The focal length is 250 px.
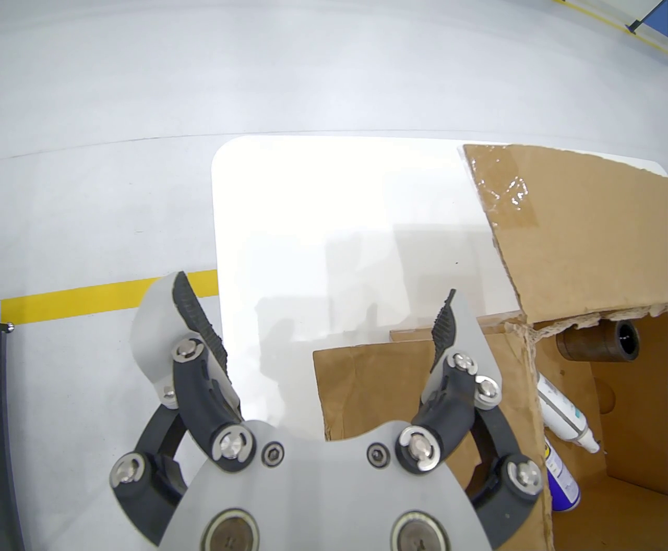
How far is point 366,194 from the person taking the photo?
31.3 cm

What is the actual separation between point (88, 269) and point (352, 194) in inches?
38.65

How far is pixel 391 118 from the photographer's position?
1173 millimetres

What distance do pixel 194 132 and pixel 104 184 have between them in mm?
394

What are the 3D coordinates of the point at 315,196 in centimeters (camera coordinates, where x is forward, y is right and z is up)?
(30.0, -0.9, 10.0)

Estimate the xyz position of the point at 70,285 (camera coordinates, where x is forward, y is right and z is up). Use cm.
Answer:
(79.0, -85.1, -1.7)

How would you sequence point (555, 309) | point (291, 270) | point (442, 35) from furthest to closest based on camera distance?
point (442, 35), point (291, 270), point (555, 309)

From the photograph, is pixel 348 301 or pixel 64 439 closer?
pixel 348 301

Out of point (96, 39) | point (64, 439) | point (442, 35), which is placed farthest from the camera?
point (442, 35)

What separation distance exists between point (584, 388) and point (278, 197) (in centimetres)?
46.5

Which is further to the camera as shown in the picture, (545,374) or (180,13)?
(180,13)

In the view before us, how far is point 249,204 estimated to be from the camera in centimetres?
28.2

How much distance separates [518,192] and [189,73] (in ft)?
4.780

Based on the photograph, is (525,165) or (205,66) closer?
(525,165)

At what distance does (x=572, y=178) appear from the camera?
0.524ft

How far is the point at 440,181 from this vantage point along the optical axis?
341 millimetres

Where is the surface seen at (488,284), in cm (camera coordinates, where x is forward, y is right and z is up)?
(31.5, 21.2, -0.5)

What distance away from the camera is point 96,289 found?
2.686 ft

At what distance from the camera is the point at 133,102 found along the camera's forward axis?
98.6cm

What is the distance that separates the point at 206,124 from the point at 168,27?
66.5cm

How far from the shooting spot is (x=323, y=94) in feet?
3.756

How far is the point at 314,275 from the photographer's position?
27.7 centimetres

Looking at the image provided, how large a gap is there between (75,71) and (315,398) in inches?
66.41
